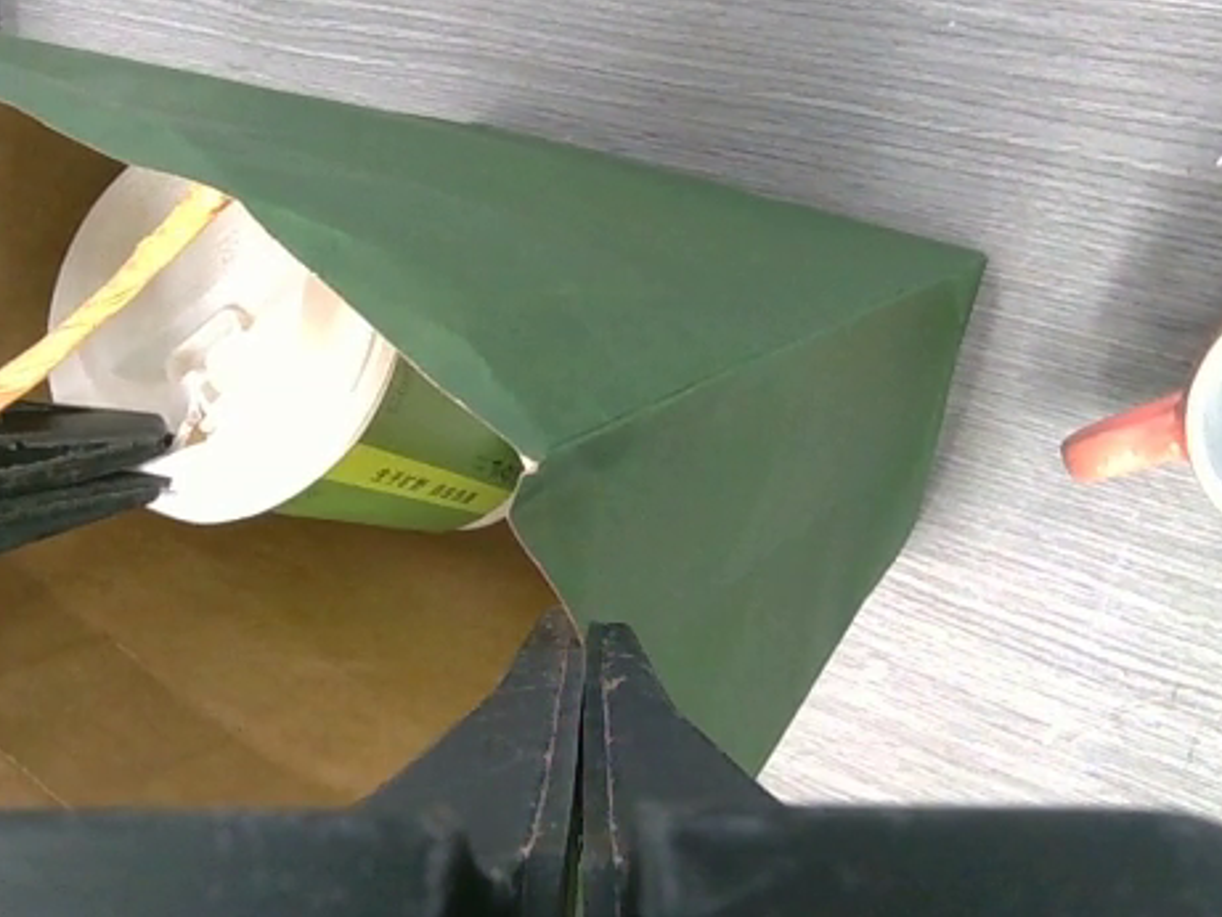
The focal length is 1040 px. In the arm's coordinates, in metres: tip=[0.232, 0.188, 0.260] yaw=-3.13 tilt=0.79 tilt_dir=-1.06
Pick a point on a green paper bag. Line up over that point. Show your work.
Green paper bag: at (640, 388)
Where the gripper would land: (898, 447)
Gap right in the picture: about 0.008 m (as if seen from straight overhead; perspective puts the point's pixel left of the landing spot)
Gap up in the picture: about 0.037 m
Picture right, in the arm's axes = (cos(yaw), sin(yaw)) = (cos(-3.13), sin(-3.13)) = (-1.000, -0.012)
Picture up, in the arm's axes = (-sin(yaw), cos(yaw)) = (0.012, -1.000)
Move = gap right * picture right + gap up * picture up = 0.008 * (-1.000, -0.012) + 0.037 * (0.012, -1.000) = (-0.008, -0.037) m
New position = tip + move = (0.232, 0.188) + (-0.008, -0.037) = (0.224, 0.151) m
Length of the move = sqrt((-0.008)^2 + (-0.037)^2) = 0.038 m
Already lined up (within 0.02 m)? 0.038 >= 0.02, so no
